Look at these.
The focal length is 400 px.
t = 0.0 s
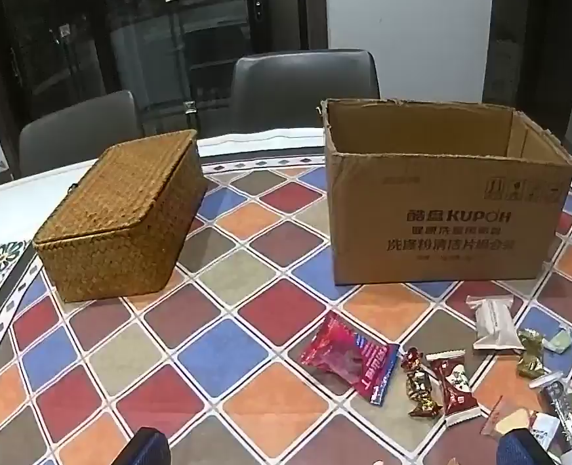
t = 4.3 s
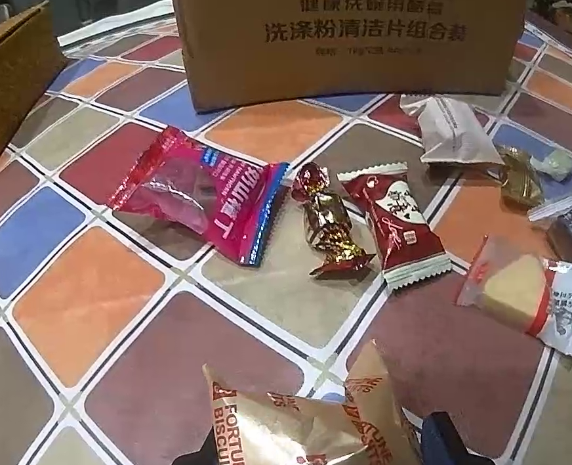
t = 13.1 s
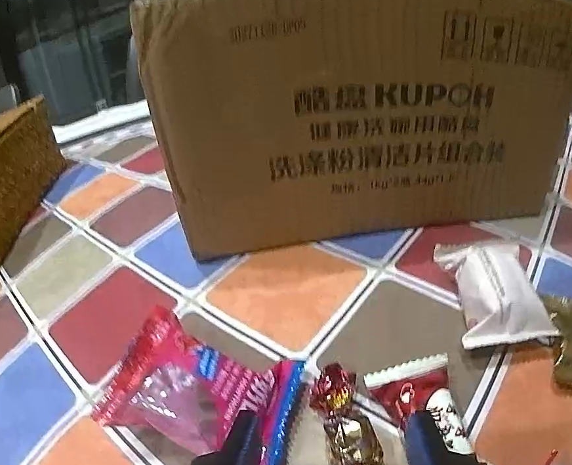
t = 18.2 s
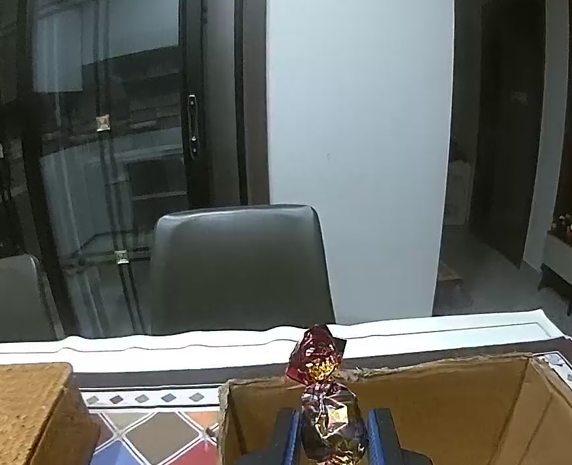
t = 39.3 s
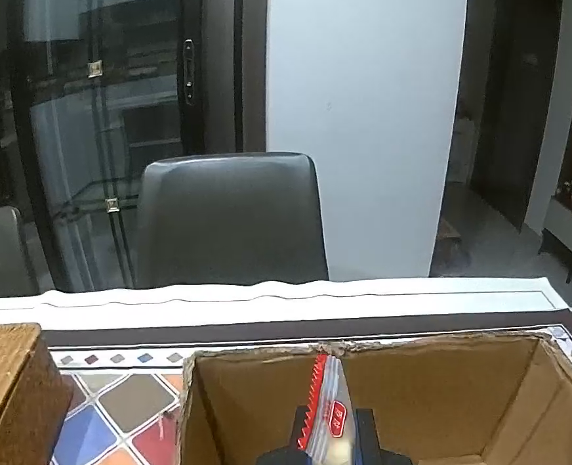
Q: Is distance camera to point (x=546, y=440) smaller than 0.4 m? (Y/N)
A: Y
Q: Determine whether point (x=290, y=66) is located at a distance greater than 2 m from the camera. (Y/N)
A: N
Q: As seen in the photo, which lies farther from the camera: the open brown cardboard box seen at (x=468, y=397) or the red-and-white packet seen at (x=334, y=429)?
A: open brown cardboard box
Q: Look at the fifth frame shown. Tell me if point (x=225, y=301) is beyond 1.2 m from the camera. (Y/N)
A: N
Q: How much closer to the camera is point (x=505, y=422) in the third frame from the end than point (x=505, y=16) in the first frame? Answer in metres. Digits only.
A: 2.708
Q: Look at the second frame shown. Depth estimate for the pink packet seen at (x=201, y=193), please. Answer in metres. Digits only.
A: 0.173
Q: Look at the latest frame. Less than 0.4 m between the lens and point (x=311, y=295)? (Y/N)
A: N
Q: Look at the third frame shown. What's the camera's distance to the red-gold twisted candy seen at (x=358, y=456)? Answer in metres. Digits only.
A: 0.117
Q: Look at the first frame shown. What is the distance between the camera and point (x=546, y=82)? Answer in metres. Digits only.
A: 2.640
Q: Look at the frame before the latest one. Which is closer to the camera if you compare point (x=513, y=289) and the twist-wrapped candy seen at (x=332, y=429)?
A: twist-wrapped candy seen at (x=332, y=429)
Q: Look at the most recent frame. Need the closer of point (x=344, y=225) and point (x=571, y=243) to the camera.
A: point (x=344, y=225)
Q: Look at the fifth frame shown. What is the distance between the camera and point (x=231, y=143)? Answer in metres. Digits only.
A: 1.339
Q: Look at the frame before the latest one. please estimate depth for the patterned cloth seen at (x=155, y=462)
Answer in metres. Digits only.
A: 0.352
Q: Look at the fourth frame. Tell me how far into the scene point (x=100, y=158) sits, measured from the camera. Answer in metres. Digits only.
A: 1.360
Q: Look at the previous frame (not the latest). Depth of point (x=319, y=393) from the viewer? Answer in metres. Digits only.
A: 0.111
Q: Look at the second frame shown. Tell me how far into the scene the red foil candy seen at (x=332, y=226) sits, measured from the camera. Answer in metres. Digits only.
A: 0.165
